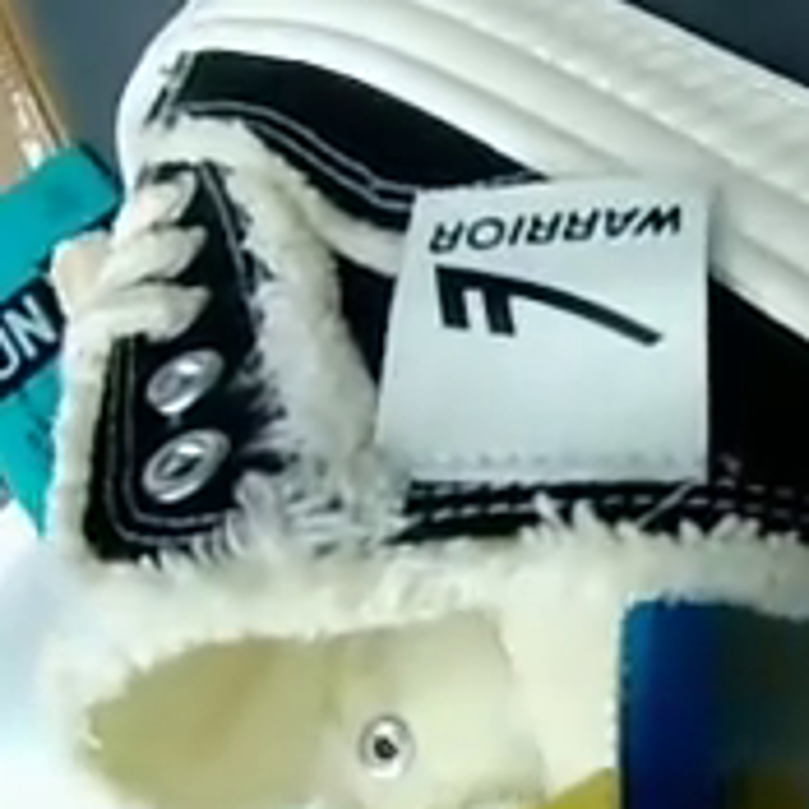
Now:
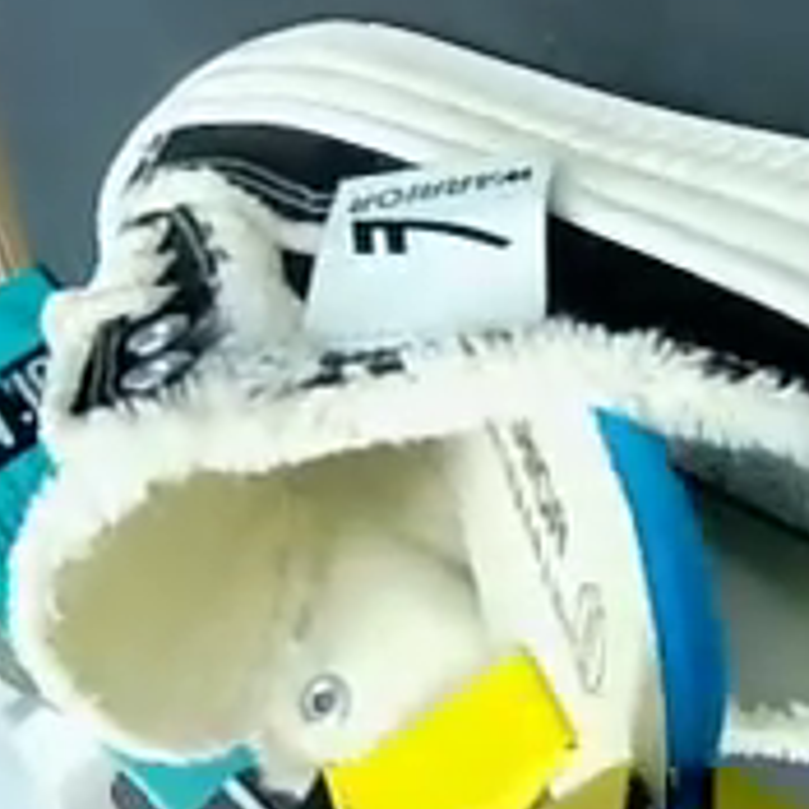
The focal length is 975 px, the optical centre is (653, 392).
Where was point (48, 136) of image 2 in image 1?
[79, 19]
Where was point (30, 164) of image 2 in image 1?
[63, 44]
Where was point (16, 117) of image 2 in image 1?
out of view
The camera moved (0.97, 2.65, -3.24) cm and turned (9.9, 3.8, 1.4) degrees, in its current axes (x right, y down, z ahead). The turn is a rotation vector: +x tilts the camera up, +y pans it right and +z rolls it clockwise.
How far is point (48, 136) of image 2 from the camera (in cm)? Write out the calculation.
Match in image 1: (79, 19)
Lens distortion: too large to triangulate
Depth by eye ≈ 39.5 cm
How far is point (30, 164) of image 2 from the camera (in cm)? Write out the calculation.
Match in image 1: (63, 44)
Lens distortion: too large to triangulate
Depth by eye ≈ 44.6 cm
